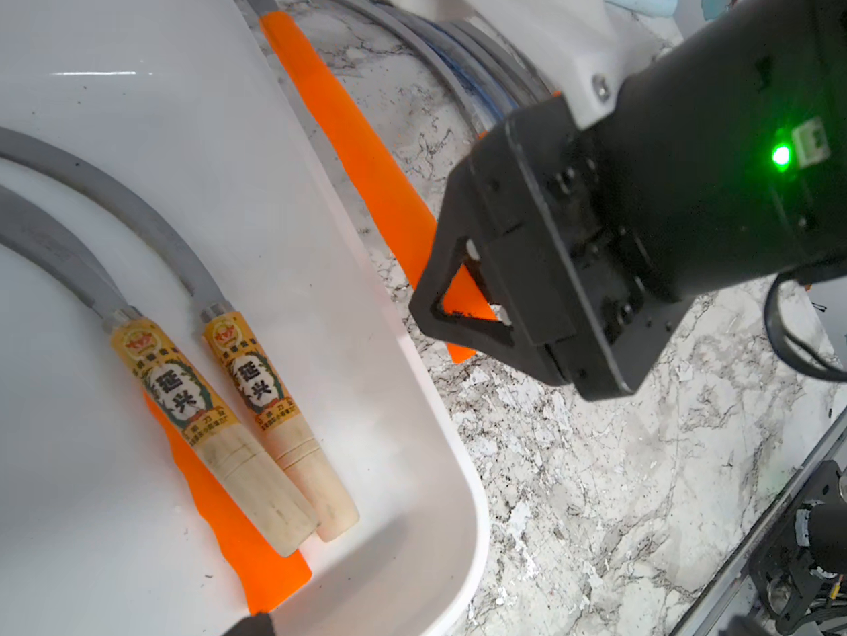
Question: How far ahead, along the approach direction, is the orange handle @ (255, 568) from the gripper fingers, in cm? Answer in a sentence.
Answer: Moving straight along its axis, the tool tip reaches the level of the orange handle @ (255, 568) after 10cm.

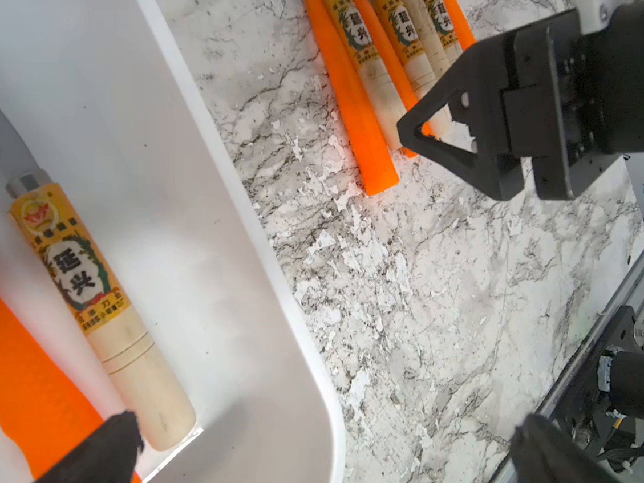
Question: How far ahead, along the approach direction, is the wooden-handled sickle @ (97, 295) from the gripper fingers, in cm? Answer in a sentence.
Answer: Moving straight along its axis, the tool tip reaches the level of the wooden-handled sickle @ (97, 295) after 8cm.

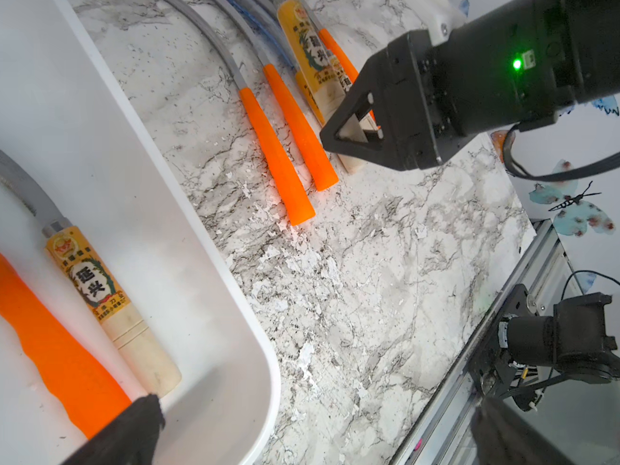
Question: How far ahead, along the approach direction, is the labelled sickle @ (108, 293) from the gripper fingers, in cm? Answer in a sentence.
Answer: Moving straight along its axis, the tool tip reaches the level of the labelled sickle @ (108, 293) after 11cm.

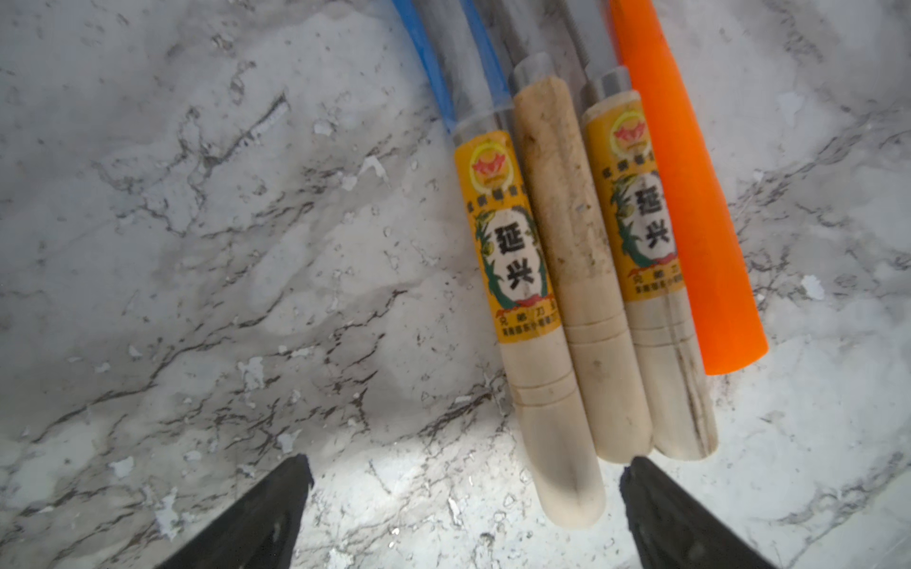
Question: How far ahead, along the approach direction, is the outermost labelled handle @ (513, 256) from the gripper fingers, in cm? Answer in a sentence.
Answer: Moving straight along its axis, the tool tip reaches the level of the outermost labelled handle @ (513, 256) after 3cm.

